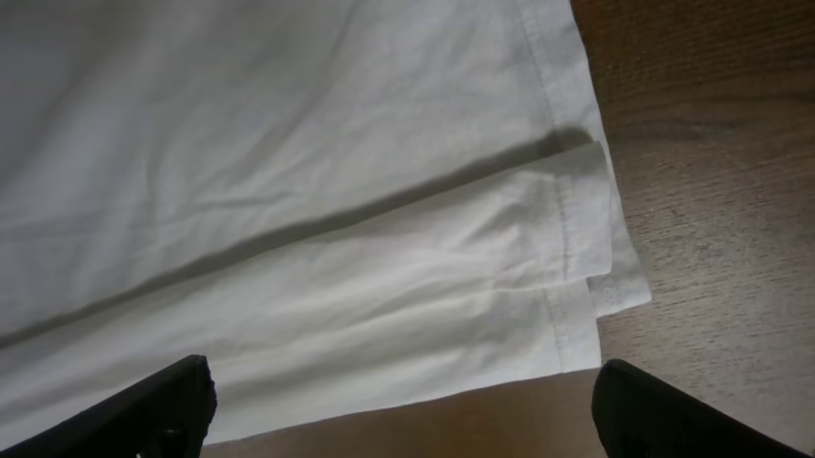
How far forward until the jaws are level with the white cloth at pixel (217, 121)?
12.7 centimetres.

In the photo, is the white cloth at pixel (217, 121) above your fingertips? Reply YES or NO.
YES.

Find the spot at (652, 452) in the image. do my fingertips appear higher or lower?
Higher.

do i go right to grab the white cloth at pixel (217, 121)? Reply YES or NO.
NO.

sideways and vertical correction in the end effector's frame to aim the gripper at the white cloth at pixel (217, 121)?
Left 9.0 centimetres; up 3.6 centimetres.

